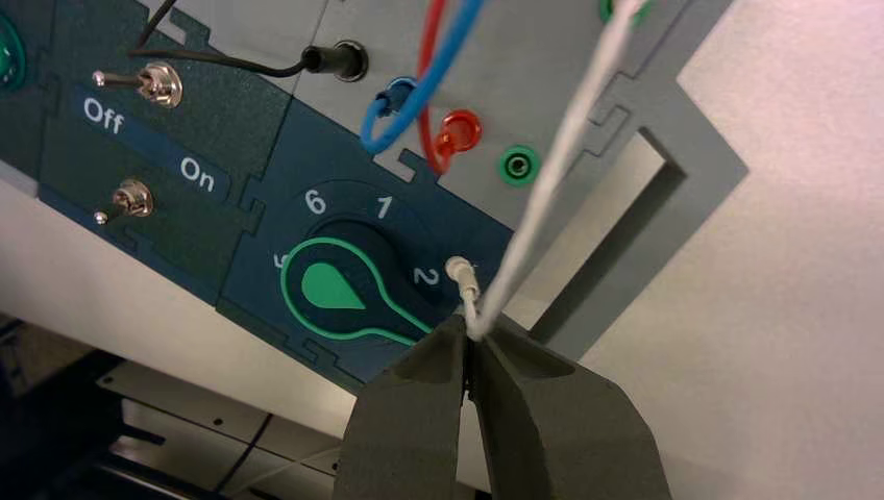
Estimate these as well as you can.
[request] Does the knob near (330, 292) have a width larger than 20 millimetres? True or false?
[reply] true
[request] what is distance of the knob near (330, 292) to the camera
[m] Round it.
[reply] Roughly 0.16 metres.
